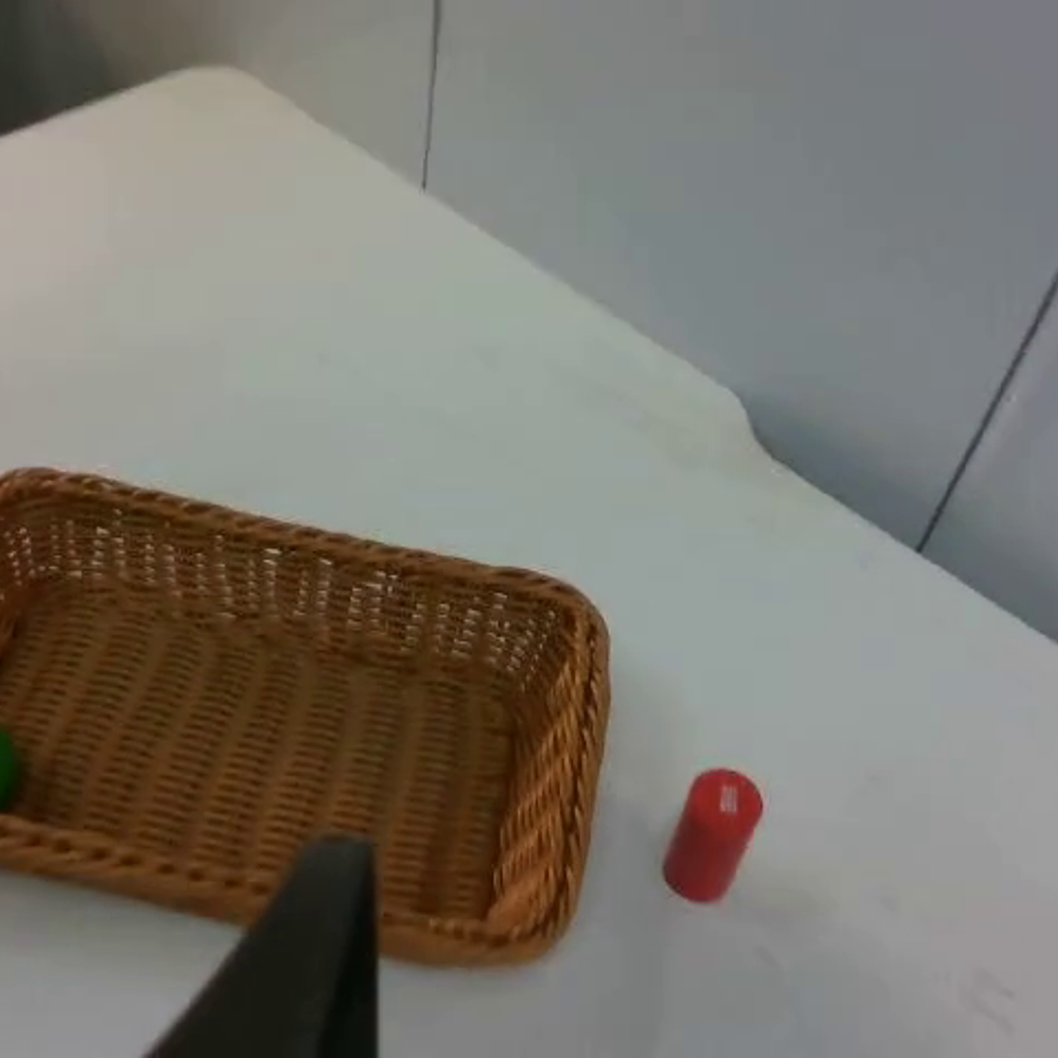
- If I pad the canvas so the red cylinder seen at (724, 810) ends up centred, which side needs no padding, right or left?
- left
- At the same distance, could all of the red cylinder seen at (724, 810) be captured in a frame sized to just contain the wicker basket seen at (223, 684)?
- yes
- Compared with the red cylinder seen at (724, 810), is the wicker basket seen at (223, 684) the object that calls for a wider grip from the robot hand?
- yes
